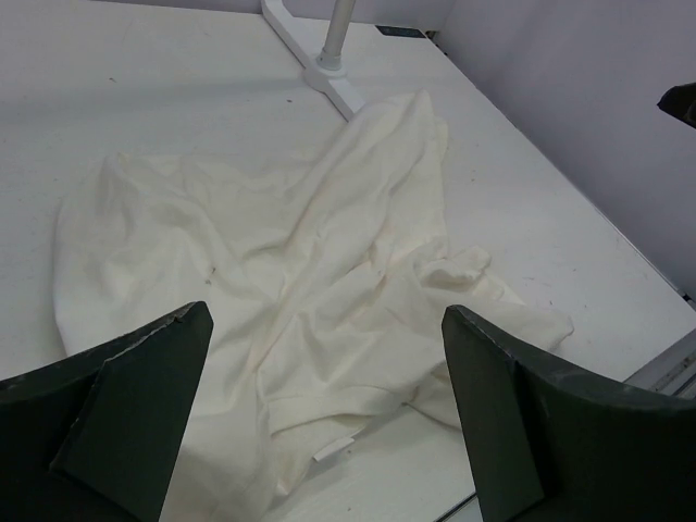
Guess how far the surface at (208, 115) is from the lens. About 49 cm from the camera.
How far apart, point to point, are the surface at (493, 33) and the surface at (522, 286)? Roughly 56 cm in a straight line.
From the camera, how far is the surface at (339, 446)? It's roughly 29 cm from the lens.
